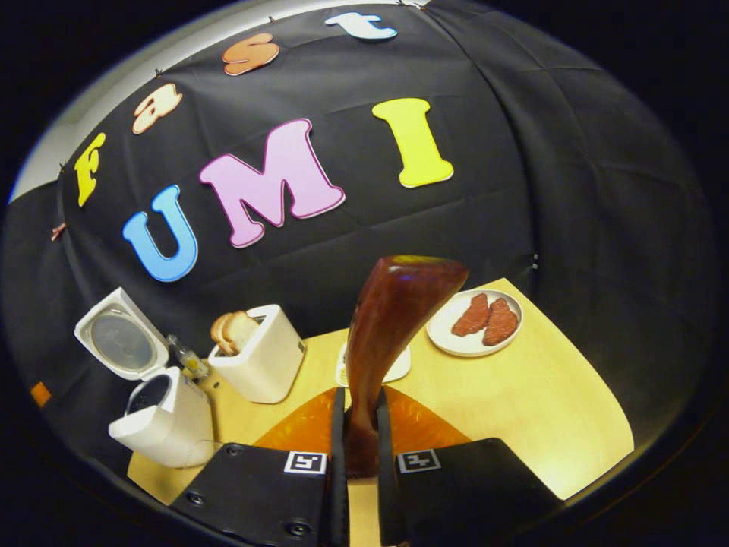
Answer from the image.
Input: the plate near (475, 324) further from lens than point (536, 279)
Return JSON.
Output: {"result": false}
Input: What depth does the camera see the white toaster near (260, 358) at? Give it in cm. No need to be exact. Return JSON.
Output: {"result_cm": 41}
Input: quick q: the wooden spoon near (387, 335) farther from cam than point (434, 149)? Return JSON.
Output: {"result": false}
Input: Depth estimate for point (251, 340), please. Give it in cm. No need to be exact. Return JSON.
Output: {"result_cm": 42}
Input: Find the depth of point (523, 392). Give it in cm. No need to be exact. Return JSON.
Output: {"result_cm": 27}
